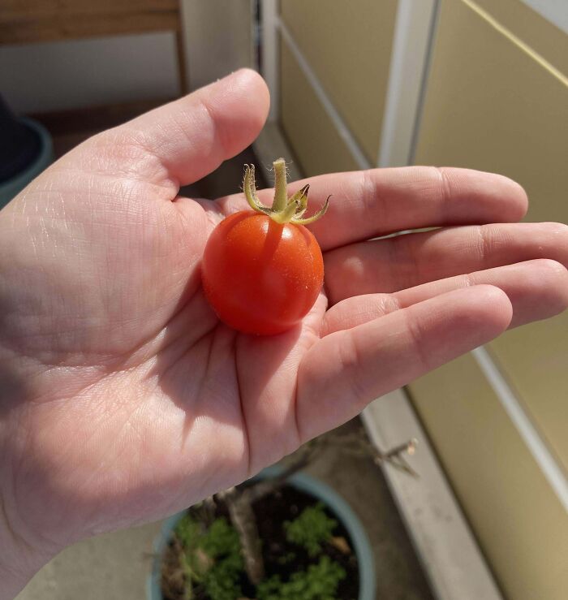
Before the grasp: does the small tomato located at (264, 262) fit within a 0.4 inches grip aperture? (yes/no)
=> no
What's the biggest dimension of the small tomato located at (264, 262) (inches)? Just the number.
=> 1.6
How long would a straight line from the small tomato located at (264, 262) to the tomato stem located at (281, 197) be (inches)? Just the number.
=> 0.7
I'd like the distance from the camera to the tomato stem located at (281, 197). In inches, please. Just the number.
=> 9.5
